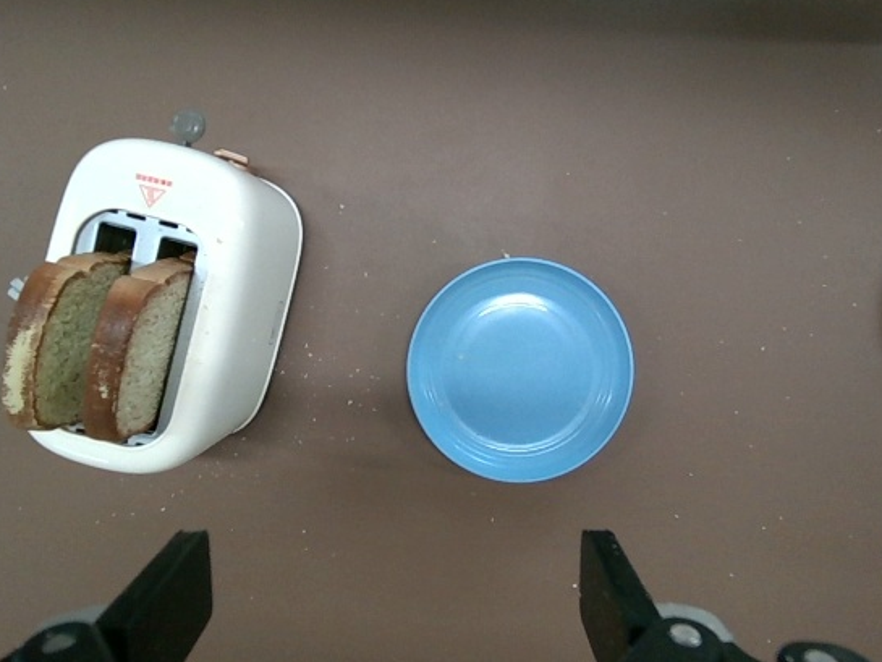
Which of the gripper's sides, left or right, faces the white toaster from the wrist camera's view?
=> left
Looking at this photo's reflection in a mirror, which side of the picture is the white toaster on, left or right?
=> right
